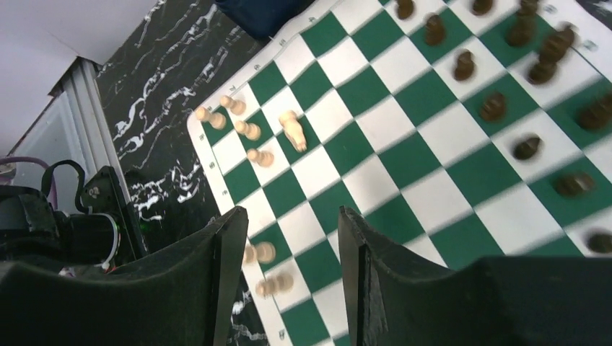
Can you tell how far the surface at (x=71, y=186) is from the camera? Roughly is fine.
The camera is 19 inches from the surface at (x=71, y=186).

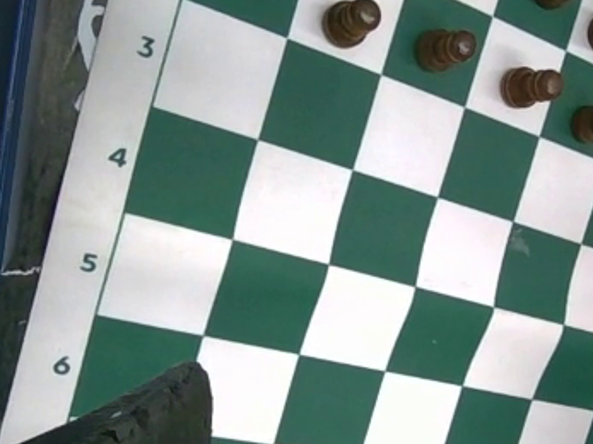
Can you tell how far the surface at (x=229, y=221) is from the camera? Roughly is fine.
The camera is 11 inches from the surface at (x=229, y=221).

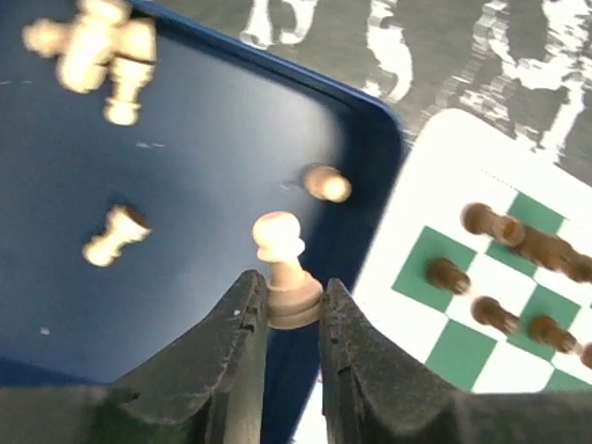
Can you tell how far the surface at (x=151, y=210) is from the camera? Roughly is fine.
The camera is 10 inches from the surface at (x=151, y=210).

